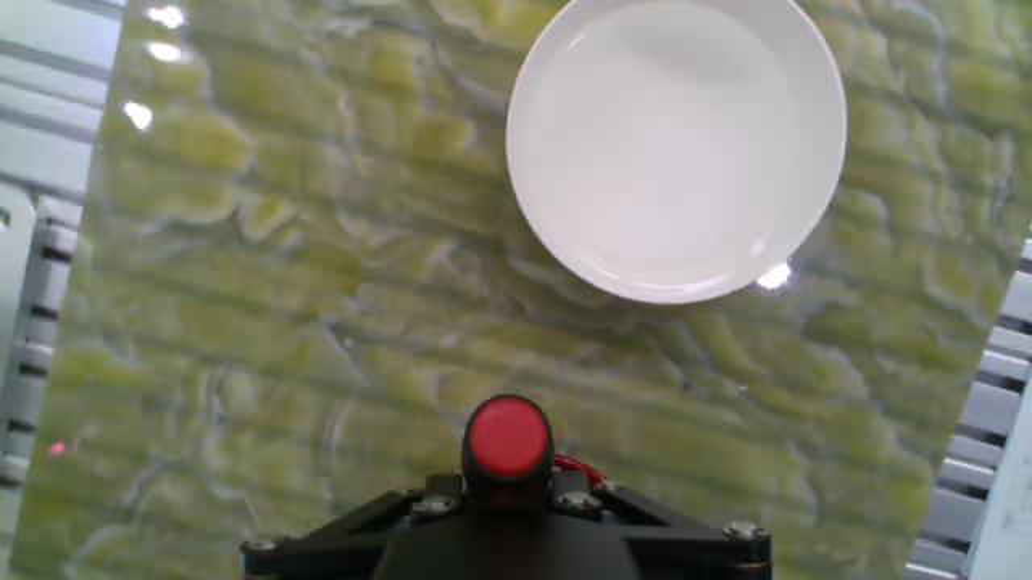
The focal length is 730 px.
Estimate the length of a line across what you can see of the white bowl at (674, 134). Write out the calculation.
Physical size ~ 18.3 cm
Edges: (507, 151), (844, 151)
Apparent size = 844 - 507 = 337 px
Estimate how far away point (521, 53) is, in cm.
47.2
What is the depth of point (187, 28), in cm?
46.1
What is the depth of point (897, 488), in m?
0.515
